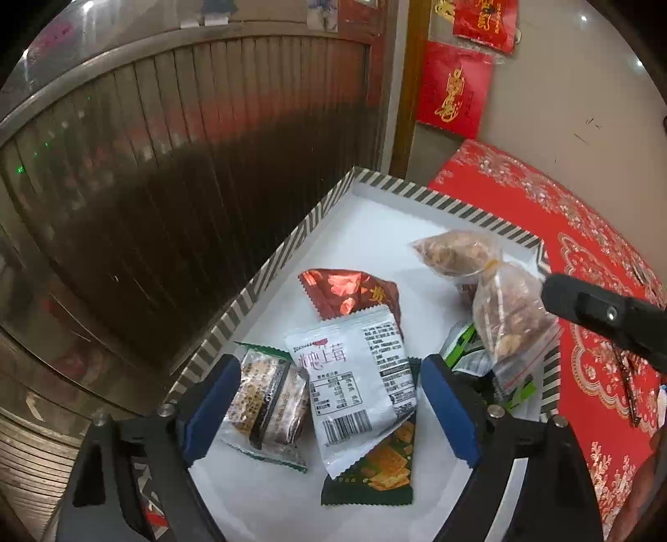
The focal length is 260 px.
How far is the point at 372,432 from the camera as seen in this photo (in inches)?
4.29

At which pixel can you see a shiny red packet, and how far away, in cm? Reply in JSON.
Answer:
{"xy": [350, 292], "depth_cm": 15.6}

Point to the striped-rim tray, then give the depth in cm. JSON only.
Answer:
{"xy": [259, 284], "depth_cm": 16.4}

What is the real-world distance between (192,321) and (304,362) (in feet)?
0.970

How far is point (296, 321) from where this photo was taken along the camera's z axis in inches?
7.12

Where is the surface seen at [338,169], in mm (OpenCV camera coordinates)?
(18, -250, 505)

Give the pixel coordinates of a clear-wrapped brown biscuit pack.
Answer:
(271, 400)

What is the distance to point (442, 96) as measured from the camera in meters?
0.477

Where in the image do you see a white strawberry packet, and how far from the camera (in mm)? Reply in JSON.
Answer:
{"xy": [354, 384], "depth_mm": 118}

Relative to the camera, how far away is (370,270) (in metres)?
0.211

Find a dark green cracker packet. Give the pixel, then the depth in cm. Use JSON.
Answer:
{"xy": [375, 467], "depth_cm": 11.3}

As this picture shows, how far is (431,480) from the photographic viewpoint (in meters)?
0.114

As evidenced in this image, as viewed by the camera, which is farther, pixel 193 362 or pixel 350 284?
pixel 350 284

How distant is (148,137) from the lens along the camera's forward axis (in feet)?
0.568

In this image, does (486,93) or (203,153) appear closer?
(203,153)

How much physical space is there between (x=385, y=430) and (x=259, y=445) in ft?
0.214

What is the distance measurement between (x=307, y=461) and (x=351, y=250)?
0.170 meters

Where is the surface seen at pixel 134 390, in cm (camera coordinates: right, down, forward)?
(-29.4, 15.6, 28.0)

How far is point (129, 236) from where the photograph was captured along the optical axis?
209mm

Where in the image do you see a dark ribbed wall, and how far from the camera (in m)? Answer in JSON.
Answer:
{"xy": [167, 167], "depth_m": 0.212}

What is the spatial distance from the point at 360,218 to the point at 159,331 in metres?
0.301

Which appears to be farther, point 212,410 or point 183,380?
point 183,380

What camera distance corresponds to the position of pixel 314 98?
13.17 inches
